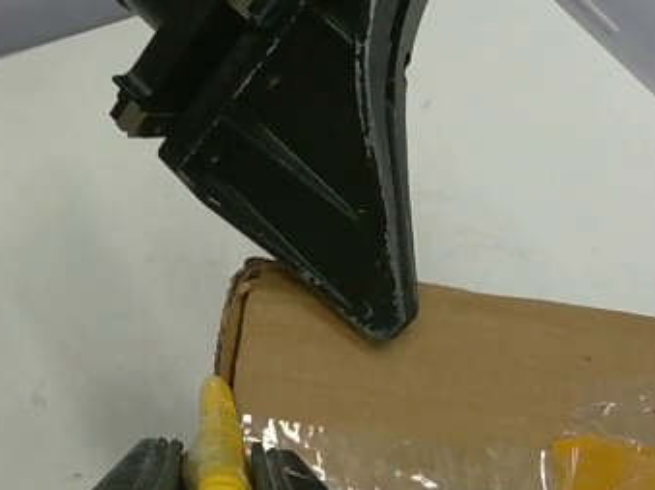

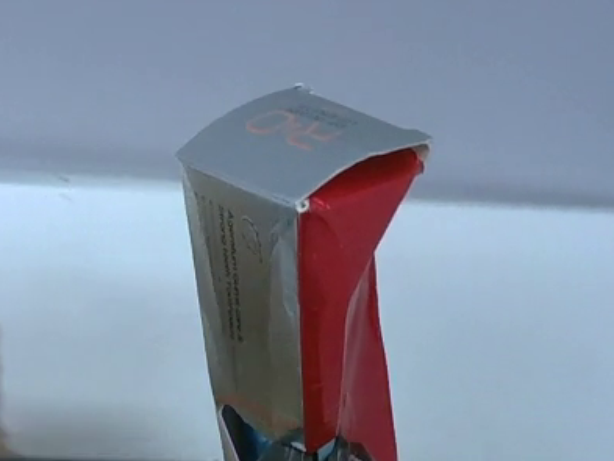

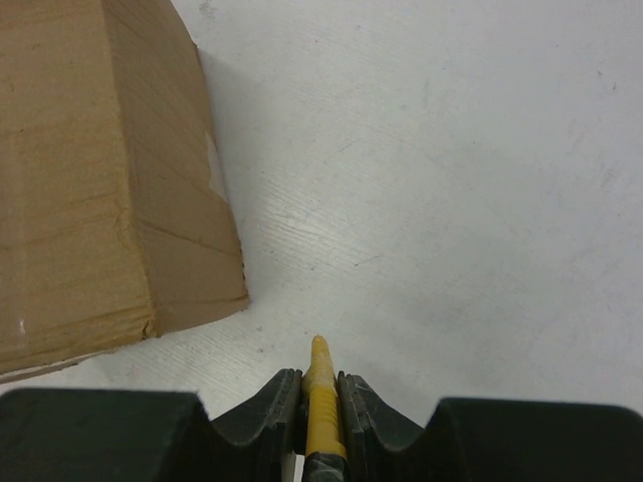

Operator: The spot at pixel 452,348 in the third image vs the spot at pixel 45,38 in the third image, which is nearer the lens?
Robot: spot at pixel 45,38 in the third image
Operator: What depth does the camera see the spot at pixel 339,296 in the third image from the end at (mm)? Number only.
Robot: 215
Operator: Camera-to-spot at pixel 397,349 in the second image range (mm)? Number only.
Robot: 476
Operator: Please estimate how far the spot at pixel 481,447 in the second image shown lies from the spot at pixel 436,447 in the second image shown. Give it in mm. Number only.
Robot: 33
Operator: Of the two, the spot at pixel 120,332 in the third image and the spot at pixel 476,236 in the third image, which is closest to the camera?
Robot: spot at pixel 120,332 in the third image
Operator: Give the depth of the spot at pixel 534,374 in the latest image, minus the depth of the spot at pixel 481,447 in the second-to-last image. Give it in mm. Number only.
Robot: -147
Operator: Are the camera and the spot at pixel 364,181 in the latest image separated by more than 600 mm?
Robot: No
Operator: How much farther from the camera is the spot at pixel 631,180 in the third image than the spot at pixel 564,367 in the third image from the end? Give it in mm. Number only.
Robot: 107
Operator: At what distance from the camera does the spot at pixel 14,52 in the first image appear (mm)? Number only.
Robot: 603
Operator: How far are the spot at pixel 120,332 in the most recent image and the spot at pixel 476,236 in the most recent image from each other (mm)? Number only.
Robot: 266
